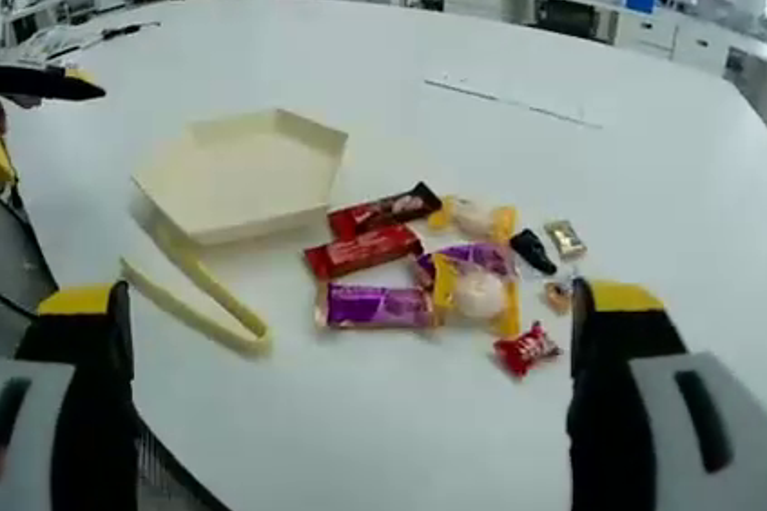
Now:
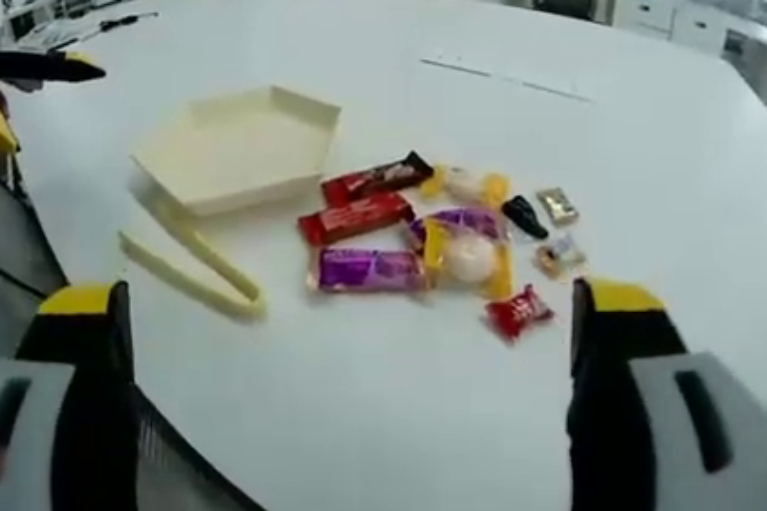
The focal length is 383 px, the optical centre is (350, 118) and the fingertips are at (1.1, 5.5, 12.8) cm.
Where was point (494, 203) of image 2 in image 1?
[502, 238]
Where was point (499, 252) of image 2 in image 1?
[508, 289]
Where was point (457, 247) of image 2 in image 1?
[466, 284]
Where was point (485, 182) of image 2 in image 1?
[493, 215]
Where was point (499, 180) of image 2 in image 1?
[508, 213]
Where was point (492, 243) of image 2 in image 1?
[501, 280]
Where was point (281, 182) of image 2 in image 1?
[288, 214]
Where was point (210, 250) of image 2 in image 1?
[213, 281]
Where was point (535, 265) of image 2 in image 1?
[543, 301]
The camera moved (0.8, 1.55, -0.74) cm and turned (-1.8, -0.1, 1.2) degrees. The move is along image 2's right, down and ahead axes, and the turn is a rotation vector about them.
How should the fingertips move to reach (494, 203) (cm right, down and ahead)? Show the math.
Same point in image 1: (502, 238)
Lens distortion: too large to triangulate
Depth by eye ≈ 29.7 cm
Right of the camera ≈ 12.0 cm
Down from the camera ≈ 7.1 cm
Offset = (right, down, depth) − fingertips = (12.0, 7.1, 29.7) − (1.1, 5.5, 12.8) = (10.9, 1.6, 16.9) cm
If I closed now, would that point be between the fingertips? no
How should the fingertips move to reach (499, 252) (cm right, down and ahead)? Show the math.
Same point in image 1: (508, 289)
Lens distortion: too large to triangulate
Depth by eye ≈ 24.5 cm
Right of the camera ≈ 10.6 cm
Down from the camera ≈ 9.5 cm
Offset = (right, down, depth) − fingertips = (10.6, 9.5, 24.5) − (1.1, 5.5, 12.8) = (9.5, 4.0, 11.7) cm
If I closed now, would that point be between the fingertips? no
